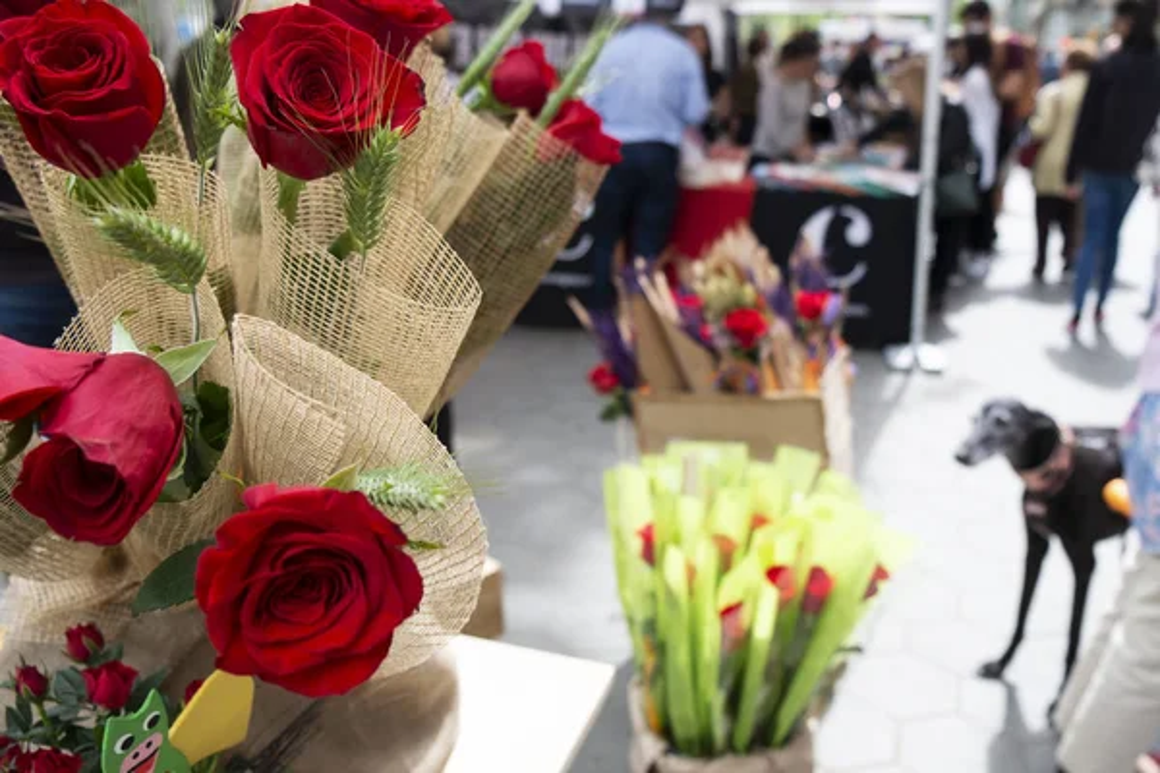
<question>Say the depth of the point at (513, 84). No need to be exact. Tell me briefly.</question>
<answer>The depth of the point at (513, 84) is 3.3 m.</answer>
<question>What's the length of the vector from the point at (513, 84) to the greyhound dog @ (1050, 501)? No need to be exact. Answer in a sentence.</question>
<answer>The real-world distance between the point at (513, 84) and the greyhound dog @ (1050, 501) is approximately 2.4 m.</answer>
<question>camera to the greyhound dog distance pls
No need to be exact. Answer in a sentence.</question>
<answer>The greyhound dog lies at roughly 4.9 m from the camera.</answer>
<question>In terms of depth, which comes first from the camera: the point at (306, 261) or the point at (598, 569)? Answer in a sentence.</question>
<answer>Measured from the camera, the closer of the point at (306, 261) and the point at (598, 569) is the point at (306, 261).</answer>
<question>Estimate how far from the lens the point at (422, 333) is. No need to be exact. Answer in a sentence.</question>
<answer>The distance from the camera to the point at (422, 333) is 3.0 m.</answer>
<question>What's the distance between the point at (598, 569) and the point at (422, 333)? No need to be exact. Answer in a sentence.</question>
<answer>The Euclidean distance from the point at (598, 569) to the point at (422, 333) measures 2.9 m.</answer>
